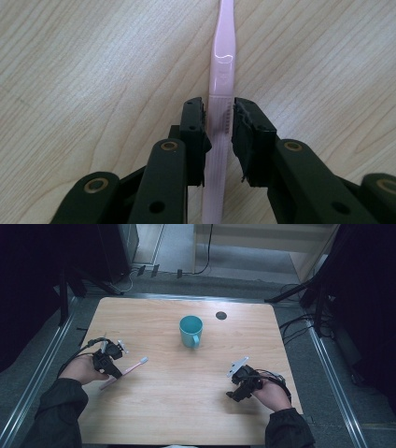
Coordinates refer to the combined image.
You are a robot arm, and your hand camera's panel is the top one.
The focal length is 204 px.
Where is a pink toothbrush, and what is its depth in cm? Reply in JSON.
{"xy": [222, 61], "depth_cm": 10.4}
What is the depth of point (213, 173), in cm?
10.2
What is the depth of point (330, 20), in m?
0.107
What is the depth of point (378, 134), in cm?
12.4
